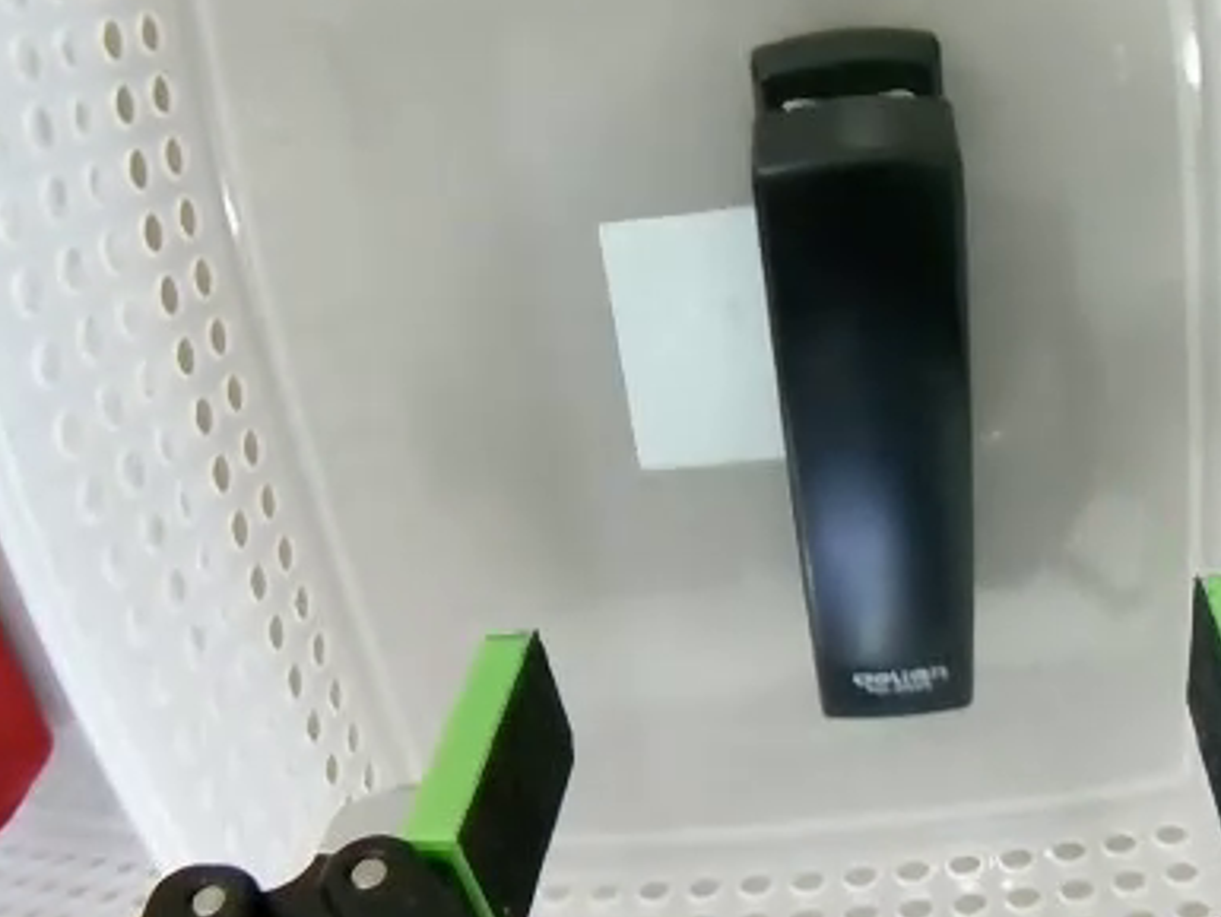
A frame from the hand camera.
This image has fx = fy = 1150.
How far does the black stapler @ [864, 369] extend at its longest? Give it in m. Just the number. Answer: 0.118
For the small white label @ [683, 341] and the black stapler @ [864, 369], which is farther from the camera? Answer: small white label
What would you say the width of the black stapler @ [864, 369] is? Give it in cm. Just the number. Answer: 2.8
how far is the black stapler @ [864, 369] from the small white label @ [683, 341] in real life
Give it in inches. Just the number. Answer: 2.3
